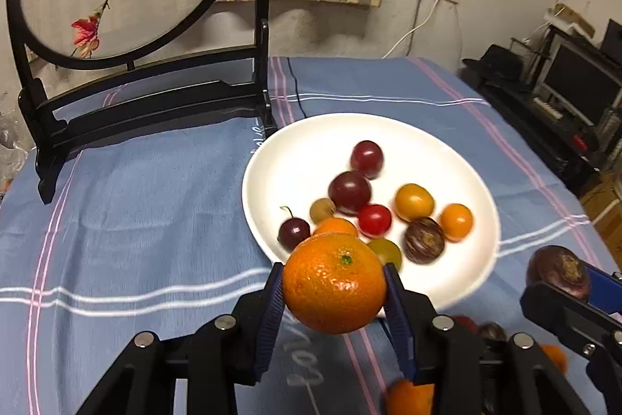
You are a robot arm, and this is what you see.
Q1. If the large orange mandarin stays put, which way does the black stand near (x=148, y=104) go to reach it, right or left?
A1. right

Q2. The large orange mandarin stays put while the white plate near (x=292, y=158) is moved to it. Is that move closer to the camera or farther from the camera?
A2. closer

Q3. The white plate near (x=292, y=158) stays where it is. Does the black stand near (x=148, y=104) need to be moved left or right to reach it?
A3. right

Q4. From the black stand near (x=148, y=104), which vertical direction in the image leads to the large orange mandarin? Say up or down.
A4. down

